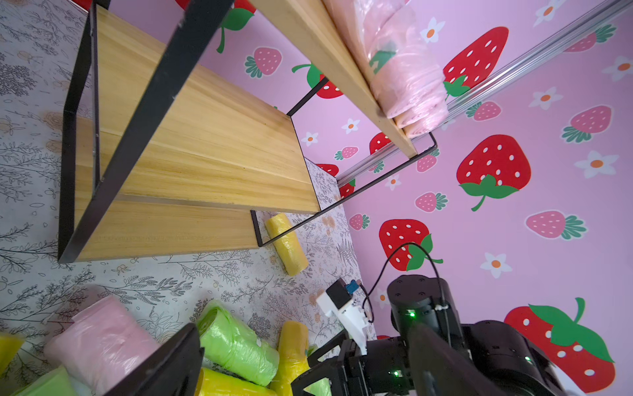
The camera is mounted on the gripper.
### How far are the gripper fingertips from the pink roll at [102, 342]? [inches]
roughly 10.8 inches

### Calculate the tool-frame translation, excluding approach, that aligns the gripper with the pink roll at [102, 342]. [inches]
left by 8.6 inches, then down by 5.5 inches

